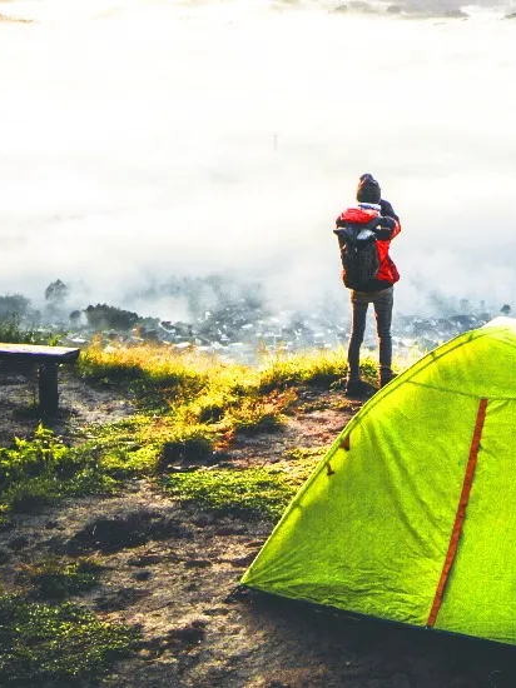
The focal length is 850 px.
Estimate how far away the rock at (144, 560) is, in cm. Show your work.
Edge pixels: (129, 564), (160, 557)
Physical size ≈ 26.6 cm
Size in pixels = √((160 − 129)² + (564 − 557)²) = 32 px
Distance = focal length × physical size / size in pixels = 850 × 26.6 / 32 = 706.6 cm
